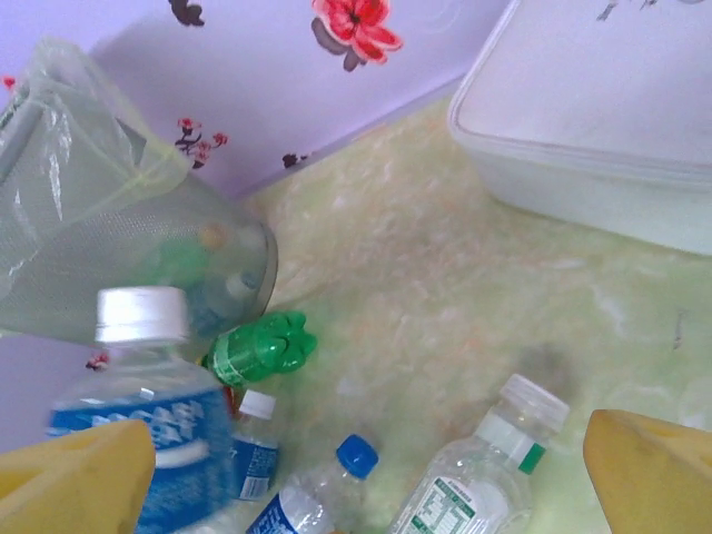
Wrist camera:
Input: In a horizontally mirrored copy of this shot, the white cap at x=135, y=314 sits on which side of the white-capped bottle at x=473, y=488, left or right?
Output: Right.
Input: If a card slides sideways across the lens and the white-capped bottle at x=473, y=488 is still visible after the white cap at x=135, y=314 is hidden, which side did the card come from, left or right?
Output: Left.
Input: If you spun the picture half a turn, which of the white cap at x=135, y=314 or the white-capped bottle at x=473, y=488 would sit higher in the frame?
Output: The white-capped bottle.
